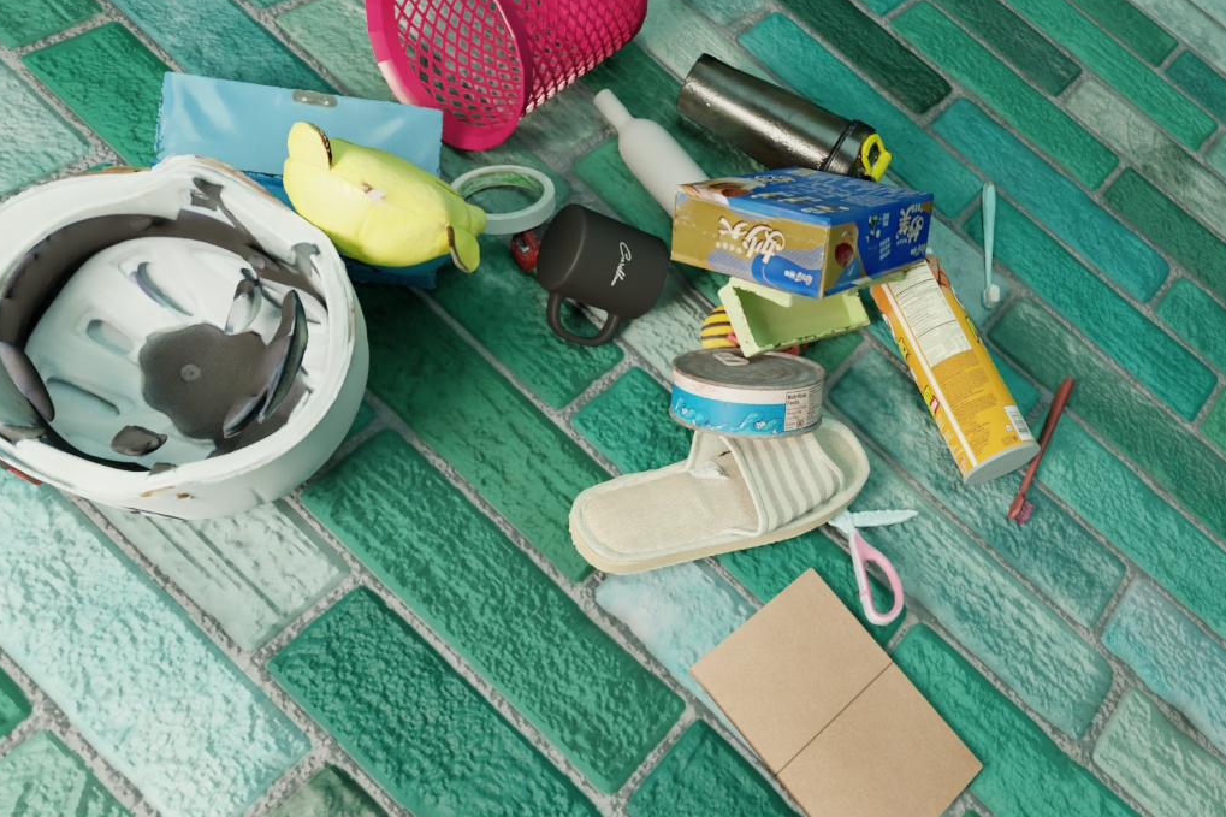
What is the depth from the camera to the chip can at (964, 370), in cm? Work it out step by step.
Edges: (903, 275), (1008, 472)
Real span parallel to the image plane ≈ 21.3 cm
Span in pixels = √((1008 - 903)² + (472 - 275)²) = 223 px
Focal length ≈ 1100 px
Distance = focal length · real span / span in pixels = 1100 · 21.3 / 223 = 105.1 cm
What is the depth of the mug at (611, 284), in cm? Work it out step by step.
Edges: (617, 220), (568, 341)
Real span parallel to the image plane ≈ 11.4 cm
Span in pixels = √((617 - 568)² + (341 - 220)²) = 131 px
Distance = focal length · real span / span in pixels = 1100 · 11.4 / 131 = 95.7 cm
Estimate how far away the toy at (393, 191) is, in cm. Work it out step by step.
Edges: (282, 175), (479, 249)
Real span parallel to the image plane ≈ 15.7 cm
Span in pixels = √((479 - 282)² + (249 - 175)²) = 210 px
Distance = focal length · real span / span in pixels = 1100 · 15.7 / 210 = 82.2 cm
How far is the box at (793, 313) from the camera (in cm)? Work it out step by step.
Edges: (728, 320), (857, 289)
Real span parallel to the image plane ≈ 12.0 cm
Span in pixels = √((857 - 728)² + (320 - 289)²) = 133 px
Distance = focal length · real span / span in pixels = 1100 · 12.0 / 133 = 99.2 cm
